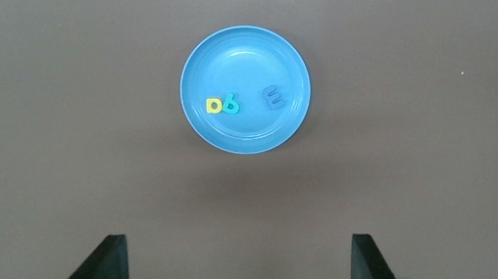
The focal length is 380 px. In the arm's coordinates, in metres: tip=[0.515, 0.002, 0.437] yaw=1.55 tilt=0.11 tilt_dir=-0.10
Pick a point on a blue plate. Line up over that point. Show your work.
Blue plate: at (245, 79)
Going straight down, the gripper lands at: (260, 84)
Gap right in the image ≈ -0.024 m
Gap up in the image ≈ 0.007 m
Image right, in the arm's axes = (cos(yaw), sin(yaw)) = (cos(1.55), sin(1.55)) = (0.021, 1.000)
Image up, in the arm's axes = (-sin(yaw), cos(yaw)) = (-1.000, 0.021)
Move = gap right · image right + gap up · image up = -0.024 · (0.021, 1.000) + 0.007 · (-1.000, 0.021) = (-0.008, -0.024) m
New position = tip + move = (0.515, 0.002) + (-0.008, -0.024) = (0.507, -0.022) m
Distance to move = √((-0.008)² + (-0.024)²) = 0.025 m
Lined up already (within 0.02 m)? 0.025 ≥ 0.02, so no
